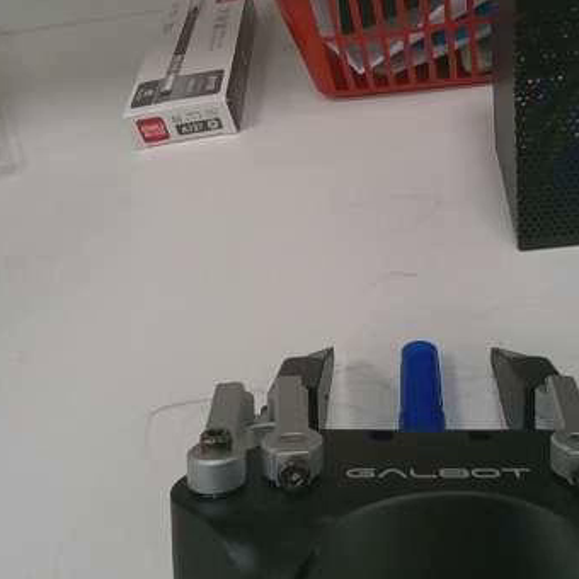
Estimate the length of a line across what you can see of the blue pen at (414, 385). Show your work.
Physical size ≈ 1.3 cm
Edges: (399, 385), (441, 385)
Size in the image = 441 - 399 = 42 px
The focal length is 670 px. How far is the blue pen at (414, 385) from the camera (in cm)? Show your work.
Depth = focal length · physical size / size in the image = 670 · 1.3 / 42 = 20.7 cm
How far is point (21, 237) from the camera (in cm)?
32.2
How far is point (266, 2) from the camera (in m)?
0.475
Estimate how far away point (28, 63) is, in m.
0.469
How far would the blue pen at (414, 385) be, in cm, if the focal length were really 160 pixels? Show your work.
Depth = focal length · physical size / size in the image = 160 · 1.3 / 42 = 5.0 cm
